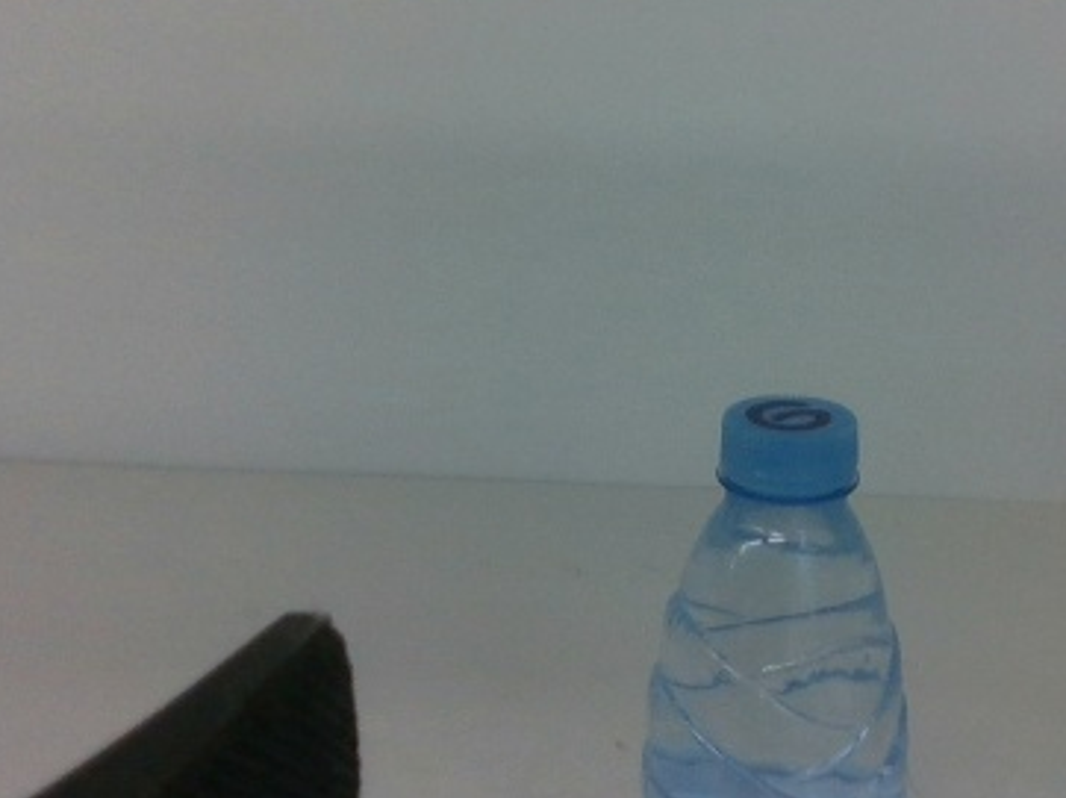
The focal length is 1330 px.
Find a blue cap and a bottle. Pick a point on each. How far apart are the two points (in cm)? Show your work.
Blue cap: at (790, 434), depth ≈ 29.8 cm
Bottle: at (778, 687), depth ≈ 29.8 cm
Offset in the image plane ≈ 5.7 cm
Depth offset = 29.8 - 29.8 = 0.0 cm
Distance = √(offset in the image plane² + depth offset²) = √(5.7² + 0.0²) = 5.7 cm
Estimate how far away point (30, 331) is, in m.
0.649
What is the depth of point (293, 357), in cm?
64.6
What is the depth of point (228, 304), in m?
0.638
